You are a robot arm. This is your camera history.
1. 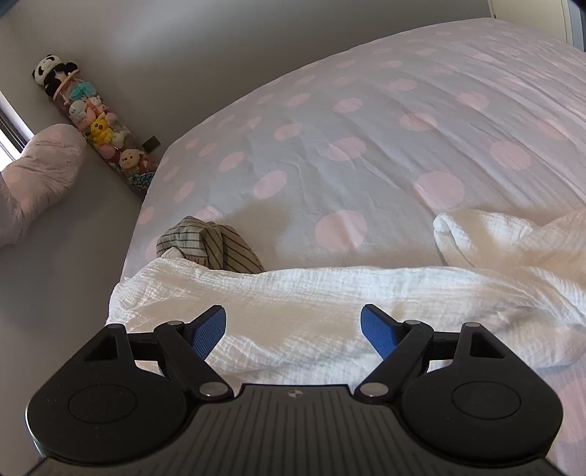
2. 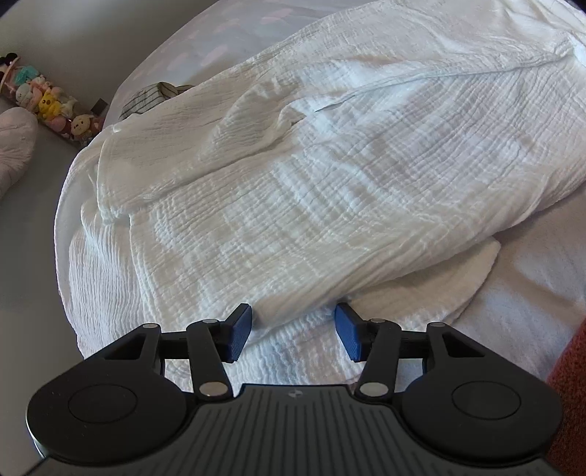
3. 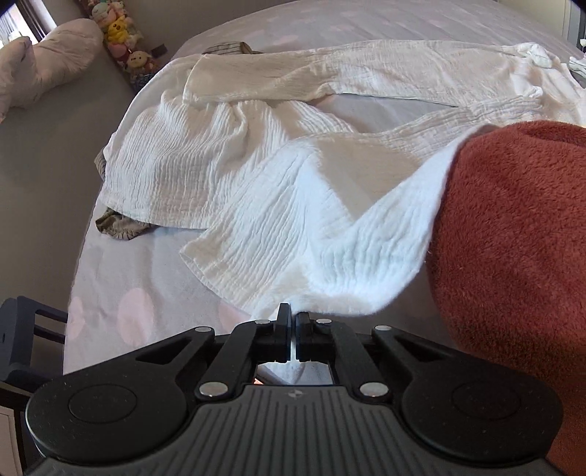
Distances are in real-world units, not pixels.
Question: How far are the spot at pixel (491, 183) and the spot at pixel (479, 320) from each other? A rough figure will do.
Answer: About 62 mm

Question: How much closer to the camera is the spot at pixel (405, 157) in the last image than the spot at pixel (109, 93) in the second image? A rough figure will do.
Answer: 1121 mm

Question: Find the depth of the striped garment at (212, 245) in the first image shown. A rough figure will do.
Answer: About 388 mm

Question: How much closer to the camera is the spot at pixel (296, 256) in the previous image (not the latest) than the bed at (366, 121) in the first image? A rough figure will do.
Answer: 307 mm

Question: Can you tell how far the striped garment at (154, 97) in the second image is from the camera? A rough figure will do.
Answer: About 351 mm

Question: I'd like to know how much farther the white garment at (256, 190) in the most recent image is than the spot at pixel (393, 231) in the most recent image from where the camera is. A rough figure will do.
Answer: About 129 mm

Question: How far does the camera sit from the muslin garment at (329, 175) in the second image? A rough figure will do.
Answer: About 204 mm

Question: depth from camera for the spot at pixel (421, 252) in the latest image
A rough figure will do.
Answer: About 130 mm

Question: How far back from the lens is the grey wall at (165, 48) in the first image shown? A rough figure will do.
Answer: About 1258 mm

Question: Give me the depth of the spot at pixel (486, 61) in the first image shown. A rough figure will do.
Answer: About 473 mm

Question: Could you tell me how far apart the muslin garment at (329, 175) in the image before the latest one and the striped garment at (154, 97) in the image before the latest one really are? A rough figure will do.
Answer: About 346 mm

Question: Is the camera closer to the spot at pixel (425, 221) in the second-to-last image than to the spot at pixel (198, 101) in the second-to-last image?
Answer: Yes

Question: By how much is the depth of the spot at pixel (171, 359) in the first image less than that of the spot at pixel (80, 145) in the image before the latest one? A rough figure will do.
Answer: 1326 mm

